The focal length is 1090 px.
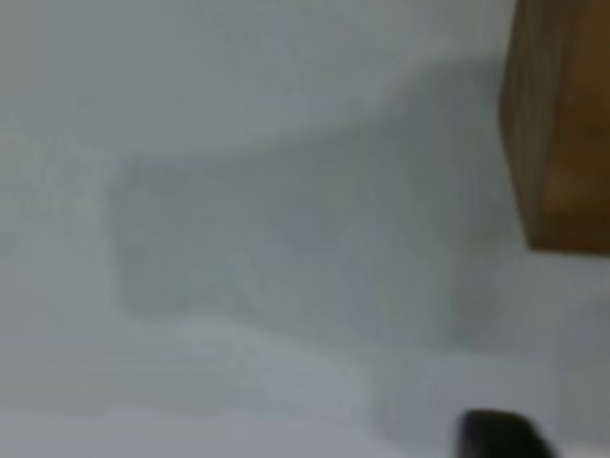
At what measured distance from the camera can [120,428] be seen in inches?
6.79

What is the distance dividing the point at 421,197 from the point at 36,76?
0.055m

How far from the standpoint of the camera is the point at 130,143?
0.484ft

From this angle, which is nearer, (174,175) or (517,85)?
(517,85)

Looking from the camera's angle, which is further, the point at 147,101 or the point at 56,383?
the point at 56,383

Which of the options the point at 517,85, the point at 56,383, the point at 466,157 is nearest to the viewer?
the point at 517,85

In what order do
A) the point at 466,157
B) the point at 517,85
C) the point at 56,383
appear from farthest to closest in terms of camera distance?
the point at 56,383 → the point at 466,157 → the point at 517,85

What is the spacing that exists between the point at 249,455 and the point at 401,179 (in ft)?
0.181

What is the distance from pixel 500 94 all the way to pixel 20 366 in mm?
83

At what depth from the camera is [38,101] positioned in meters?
0.145

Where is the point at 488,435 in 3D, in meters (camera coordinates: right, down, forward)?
(0.019, 0.022, 0.118)

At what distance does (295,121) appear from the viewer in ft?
0.474

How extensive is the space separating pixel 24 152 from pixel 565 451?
0.091 m

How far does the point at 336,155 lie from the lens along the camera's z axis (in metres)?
0.147

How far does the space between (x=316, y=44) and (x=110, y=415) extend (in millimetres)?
70

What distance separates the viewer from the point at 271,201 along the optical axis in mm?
151

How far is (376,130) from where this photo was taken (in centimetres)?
14.5

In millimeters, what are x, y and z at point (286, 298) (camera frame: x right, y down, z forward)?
(-3, 10, 158)

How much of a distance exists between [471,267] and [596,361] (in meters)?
0.024

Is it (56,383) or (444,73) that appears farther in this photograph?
(56,383)

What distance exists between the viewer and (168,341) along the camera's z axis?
0.537ft

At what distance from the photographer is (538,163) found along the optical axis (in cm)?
11.3

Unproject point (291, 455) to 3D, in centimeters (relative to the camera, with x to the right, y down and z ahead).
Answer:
(-0.2, 3.6, 17.7)
